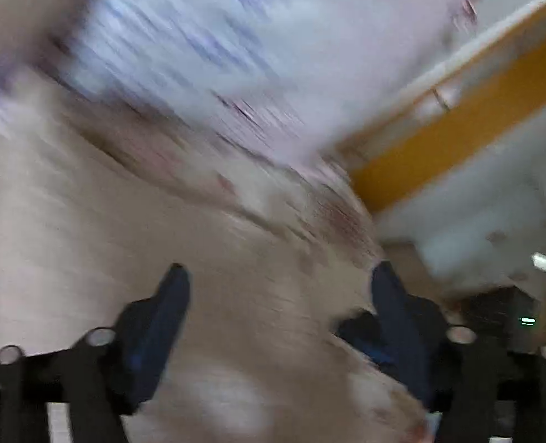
Need depth of the spot at pixel (159, 9) from the camera. Report lengths in m. Use a full sentence. The spot at pixel (159, 9) appears at a camera distance of 0.198 m.
The spot at pixel (324, 59) further away than the spot at pixel (485, 207)? No.
Can you measure the spot at pixel (485, 207) to the spot at pixel (282, 191) (m)? Use a full sentence. The distance of the spot at pixel (485, 207) from the spot at pixel (282, 191) is about 3.310 m.
Distance, the spot at pixel (532, 193) to the spot at pixel (39, 215) (m)? Use a full sentence. The vector from the spot at pixel (532, 193) to the spot at pixel (39, 215) has a length of 3.496 m.
